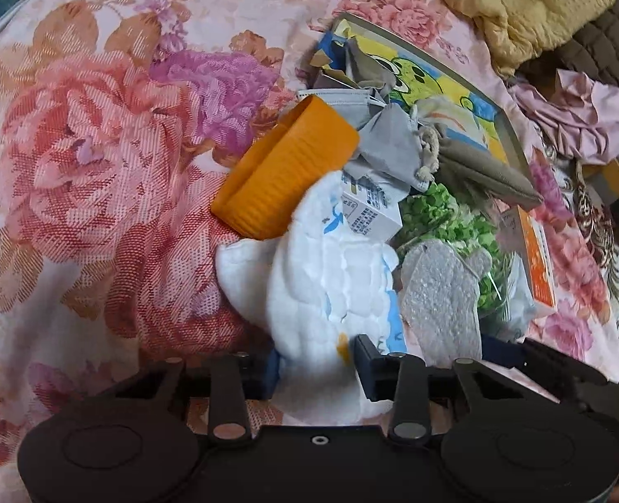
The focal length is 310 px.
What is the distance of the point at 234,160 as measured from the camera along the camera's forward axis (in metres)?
0.200

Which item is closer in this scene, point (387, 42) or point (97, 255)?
point (97, 255)

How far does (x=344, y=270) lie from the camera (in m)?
0.146

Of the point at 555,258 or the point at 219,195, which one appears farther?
the point at 555,258

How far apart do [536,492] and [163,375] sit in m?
0.099

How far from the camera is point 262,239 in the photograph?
0.171 metres

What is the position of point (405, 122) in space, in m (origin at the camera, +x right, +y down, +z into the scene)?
(0.079, -0.109, 0.235)

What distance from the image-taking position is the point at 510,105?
50.3 cm

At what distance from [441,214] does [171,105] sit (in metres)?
0.223

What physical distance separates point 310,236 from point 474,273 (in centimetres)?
12.6

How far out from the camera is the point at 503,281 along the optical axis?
229 millimetres

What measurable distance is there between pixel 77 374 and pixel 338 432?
0.123 metres

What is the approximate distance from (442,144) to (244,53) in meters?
0.207

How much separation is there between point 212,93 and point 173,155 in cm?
7.7

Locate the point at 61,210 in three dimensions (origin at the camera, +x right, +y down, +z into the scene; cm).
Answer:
(-11.7, -2.1, 11.0)

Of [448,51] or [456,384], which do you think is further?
[448,51]

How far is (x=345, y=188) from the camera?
210 mm

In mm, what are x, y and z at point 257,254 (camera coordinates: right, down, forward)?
(-26, 1, 153)

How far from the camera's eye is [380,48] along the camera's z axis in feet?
1.396

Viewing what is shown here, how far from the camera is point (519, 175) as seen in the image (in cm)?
23.6

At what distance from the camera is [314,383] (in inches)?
4.74

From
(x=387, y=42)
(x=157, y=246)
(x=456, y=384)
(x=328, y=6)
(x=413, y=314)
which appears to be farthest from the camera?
(x=387, y=42)

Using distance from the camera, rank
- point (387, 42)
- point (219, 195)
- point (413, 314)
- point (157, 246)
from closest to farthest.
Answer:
1. point (157, 246)
2. point (219, 195)
3. point (413, 314)
4. point (387, 42)
